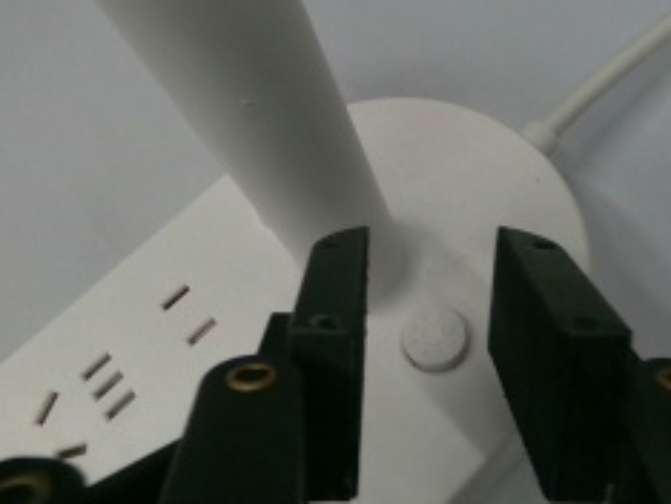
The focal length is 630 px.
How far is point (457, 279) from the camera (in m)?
0.136
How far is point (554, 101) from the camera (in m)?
0.190
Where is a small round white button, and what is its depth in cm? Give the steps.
Position in the image: (434, 336)
Endpoints: (412, 362), (460, 314)
Span in pixels = sqrt((460 - 412)^2 + (362 - 314)^2) = 68 px
Actual span: about 1.4 cm
Distance from the camera = focal length * actual span / span in pixels = 630 * 1.4 / 68 = 13.0 cm
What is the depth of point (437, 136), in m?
0.156
